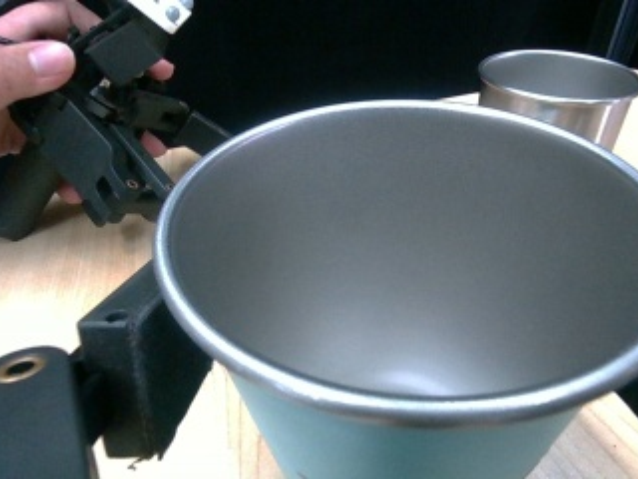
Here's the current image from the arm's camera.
From the camera, how far is the spot at pixel (188, 130)? 11.6 inches.
From the camera's point of view, is the spot at pixel (18, 64) more than 20 inches away? (yes/no) No.
For the log: distance between the spot at pixel (70, 302) and the spot at pixel (611, 38)? 55.7 inches.
The spot at pixel (611, 40) is how far from the camera? 44.3 inches.
How far would I have to move to get from the spot at pixel (114, 152) to the spot at pixel (18, 64) in a straight line? 1.9 inches.
